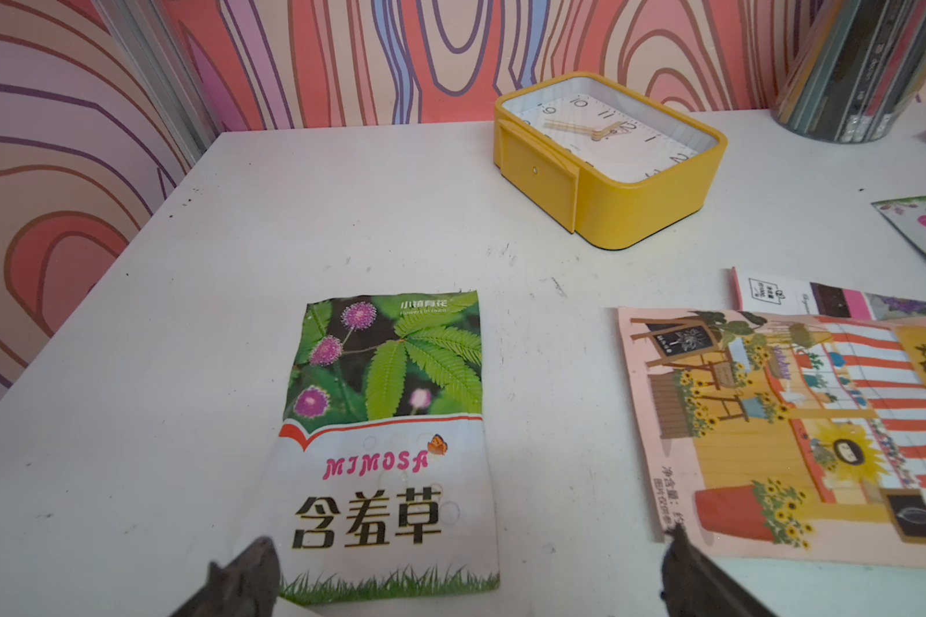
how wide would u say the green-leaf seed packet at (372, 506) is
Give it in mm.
99 mm
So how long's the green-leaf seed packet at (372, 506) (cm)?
15 cm
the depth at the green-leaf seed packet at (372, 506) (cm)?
16 cm
